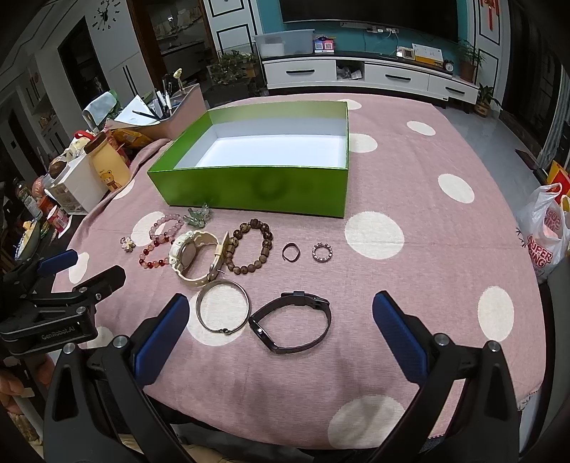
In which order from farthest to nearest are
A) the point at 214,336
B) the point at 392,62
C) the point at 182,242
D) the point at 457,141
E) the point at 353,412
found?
1. the point at 392,62
2. the point at 457,141
3. the point at 182,242
4. the point at 214,336
5. the point at 353,412

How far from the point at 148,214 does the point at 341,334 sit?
341mm

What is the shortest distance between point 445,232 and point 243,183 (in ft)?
0.859

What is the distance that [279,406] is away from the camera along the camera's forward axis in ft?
0.480

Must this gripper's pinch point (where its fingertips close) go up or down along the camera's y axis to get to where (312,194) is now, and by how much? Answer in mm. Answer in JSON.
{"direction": "up", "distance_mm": 77}

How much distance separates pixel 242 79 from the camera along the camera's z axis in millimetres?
1551

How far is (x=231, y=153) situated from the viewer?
0.384m

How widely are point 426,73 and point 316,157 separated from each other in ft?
6.143

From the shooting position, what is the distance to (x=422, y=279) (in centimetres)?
19.5

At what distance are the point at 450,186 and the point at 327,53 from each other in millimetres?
1764

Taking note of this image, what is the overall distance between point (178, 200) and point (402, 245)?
1.032 feet

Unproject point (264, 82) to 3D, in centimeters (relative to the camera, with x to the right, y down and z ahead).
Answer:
(-15.0, -131.2, 160.8)

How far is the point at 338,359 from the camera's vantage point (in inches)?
6.56

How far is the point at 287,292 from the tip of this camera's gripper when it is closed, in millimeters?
70

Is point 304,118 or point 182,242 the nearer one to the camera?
point 182,242

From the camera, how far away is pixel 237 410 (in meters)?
0.146

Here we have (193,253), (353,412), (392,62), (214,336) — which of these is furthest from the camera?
(392,62)

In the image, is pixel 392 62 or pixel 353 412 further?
pixel 392 62

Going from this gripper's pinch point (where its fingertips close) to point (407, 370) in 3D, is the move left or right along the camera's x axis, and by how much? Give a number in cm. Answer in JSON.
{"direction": "right", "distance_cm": 5.0}

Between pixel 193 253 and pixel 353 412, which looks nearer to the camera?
pixel 353 412

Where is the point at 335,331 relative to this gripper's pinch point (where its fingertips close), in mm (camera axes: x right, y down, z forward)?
(48, 56, 54)

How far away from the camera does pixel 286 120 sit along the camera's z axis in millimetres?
370

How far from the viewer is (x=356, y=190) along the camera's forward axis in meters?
0.285

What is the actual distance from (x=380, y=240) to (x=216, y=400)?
0.794ft

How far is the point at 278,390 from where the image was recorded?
0.512 ft

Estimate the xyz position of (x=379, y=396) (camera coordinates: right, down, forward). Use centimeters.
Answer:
(8.5, 14.4, 13.7)

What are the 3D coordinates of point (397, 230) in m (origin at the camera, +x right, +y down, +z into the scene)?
(0.139, -0.001, 0.237)
